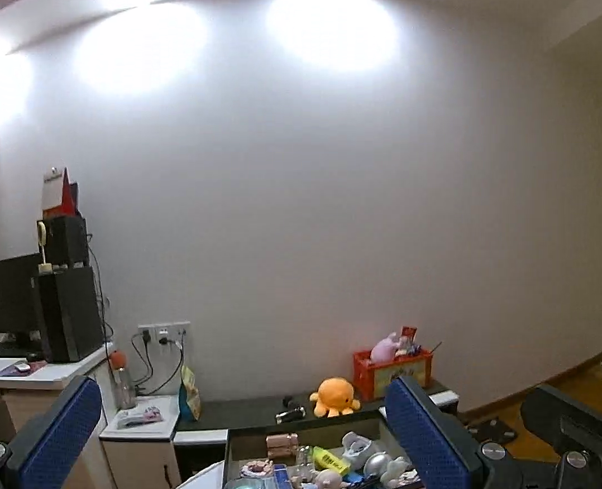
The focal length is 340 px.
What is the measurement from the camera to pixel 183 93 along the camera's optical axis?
1464 mm

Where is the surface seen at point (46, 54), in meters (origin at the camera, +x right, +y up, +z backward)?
(-1.378, 1.168, -1.349)

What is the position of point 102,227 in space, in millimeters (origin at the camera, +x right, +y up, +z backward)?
(-892, 95, -1376)

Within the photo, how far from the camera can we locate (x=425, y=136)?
1.657 m

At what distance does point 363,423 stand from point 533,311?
5.881 ft

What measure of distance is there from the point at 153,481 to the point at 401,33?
2532mm

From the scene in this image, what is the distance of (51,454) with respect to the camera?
0.202 feet

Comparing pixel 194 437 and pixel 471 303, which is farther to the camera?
pixel 471 303

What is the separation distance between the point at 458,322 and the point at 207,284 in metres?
1.283

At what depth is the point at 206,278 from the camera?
1445 millimetres

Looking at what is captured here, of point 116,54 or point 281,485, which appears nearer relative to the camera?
point 281,485

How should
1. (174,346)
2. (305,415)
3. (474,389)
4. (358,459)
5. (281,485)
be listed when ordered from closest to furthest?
1. (281,485)
2. (358,459)
3. (305,415)
4. (174,346)
5. (474,389)

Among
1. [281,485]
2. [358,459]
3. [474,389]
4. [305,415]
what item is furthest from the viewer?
[474,389]

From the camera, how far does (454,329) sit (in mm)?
1642

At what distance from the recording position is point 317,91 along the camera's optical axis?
5.150ft

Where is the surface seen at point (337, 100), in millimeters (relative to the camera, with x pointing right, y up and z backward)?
(199, 703, -1584)

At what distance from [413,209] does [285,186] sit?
0.636m

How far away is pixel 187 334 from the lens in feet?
4.661

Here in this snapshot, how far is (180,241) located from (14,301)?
2.769 ft

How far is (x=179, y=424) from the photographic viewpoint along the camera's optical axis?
1183 mm

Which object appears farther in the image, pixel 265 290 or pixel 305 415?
pixel 265 290

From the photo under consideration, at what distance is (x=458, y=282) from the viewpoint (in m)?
1.654

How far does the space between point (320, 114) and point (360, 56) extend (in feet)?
1.482
